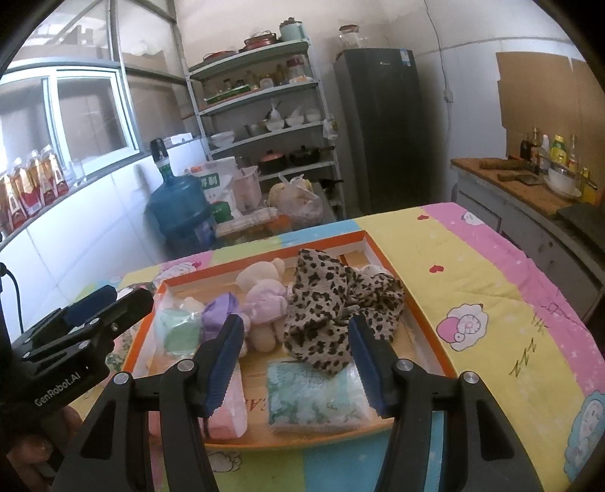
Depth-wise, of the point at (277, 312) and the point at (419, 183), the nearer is the point at (277, 312).
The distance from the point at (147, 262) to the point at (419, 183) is 192 centimeters.
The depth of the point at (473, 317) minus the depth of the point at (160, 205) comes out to -67 centimeters.
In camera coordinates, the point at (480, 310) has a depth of 18 centimeters.
